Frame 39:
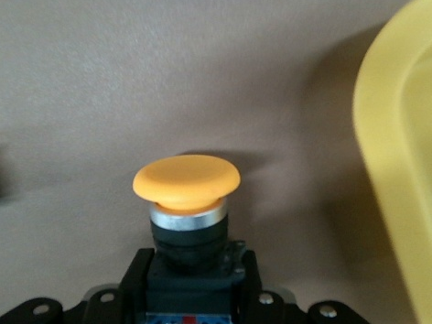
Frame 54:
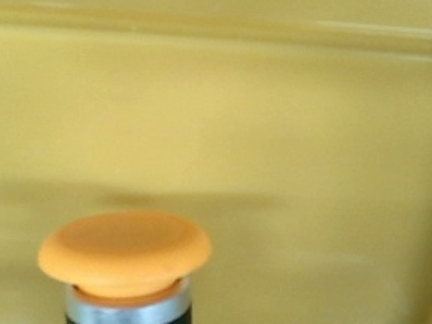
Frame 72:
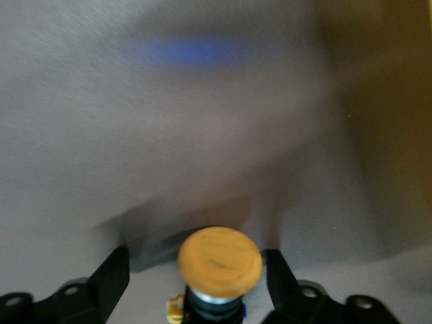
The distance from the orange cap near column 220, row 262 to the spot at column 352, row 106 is 8.9 centimetres.
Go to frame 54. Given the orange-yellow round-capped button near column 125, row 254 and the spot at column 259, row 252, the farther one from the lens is the spot at column 259, row 252.
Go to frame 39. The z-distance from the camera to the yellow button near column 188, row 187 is 12.5 centimetres.
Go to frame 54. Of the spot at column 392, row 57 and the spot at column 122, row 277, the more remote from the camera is the spot at column 392, row 57.
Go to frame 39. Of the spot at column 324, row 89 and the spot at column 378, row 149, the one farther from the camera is the spot at column 324, row 89.
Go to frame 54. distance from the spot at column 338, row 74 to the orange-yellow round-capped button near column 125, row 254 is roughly 7.8 centimetres
